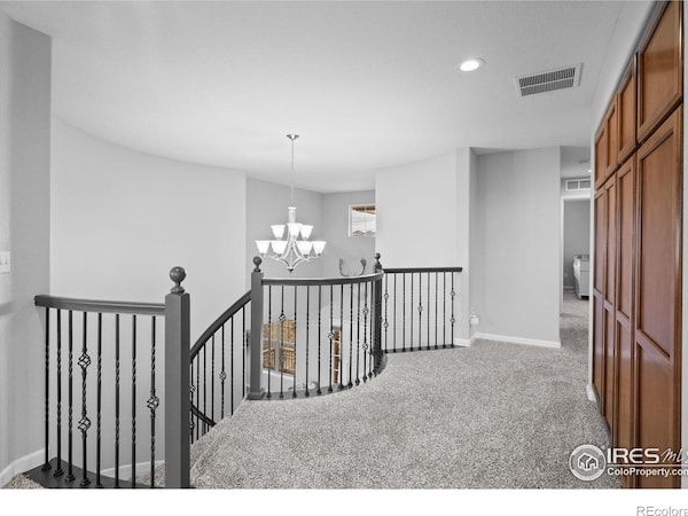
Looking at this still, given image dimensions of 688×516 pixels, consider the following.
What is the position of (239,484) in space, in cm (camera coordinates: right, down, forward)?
(-54, 117, 193)

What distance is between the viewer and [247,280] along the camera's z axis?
662cm

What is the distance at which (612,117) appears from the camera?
7.40 feet

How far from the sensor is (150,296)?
16.4 ft

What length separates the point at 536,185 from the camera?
4.73 metres

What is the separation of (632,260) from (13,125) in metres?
3.20

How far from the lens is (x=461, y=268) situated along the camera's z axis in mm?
4677

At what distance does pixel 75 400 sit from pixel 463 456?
13.0 ft

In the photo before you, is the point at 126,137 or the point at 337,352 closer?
the point at 126,137

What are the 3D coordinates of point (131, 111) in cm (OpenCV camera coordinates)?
(-199, -137, 348)

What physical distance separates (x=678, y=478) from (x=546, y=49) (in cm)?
240

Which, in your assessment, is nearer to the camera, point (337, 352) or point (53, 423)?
point (53, 423)

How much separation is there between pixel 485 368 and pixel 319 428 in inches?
80.9

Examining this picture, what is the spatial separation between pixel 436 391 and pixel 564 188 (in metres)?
5.36

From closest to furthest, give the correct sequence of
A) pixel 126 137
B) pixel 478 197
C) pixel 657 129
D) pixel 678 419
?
1. pixel 678 419
2. pixel 657 129
3. pixel 126 137
4. pixel 478 197

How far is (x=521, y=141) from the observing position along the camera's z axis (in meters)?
4.40

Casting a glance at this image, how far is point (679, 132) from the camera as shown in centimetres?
115

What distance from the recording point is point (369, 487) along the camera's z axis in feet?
6.20

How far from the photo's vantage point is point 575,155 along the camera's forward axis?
4.99m

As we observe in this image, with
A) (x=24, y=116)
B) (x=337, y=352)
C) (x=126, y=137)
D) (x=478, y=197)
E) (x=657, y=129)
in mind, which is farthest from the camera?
(x=337, y=352)

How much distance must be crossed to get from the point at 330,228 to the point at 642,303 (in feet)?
24.0

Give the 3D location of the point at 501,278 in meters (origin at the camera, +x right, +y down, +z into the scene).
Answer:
(2.10, 0.27, 4.96)

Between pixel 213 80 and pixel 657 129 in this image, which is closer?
pixel 657 129
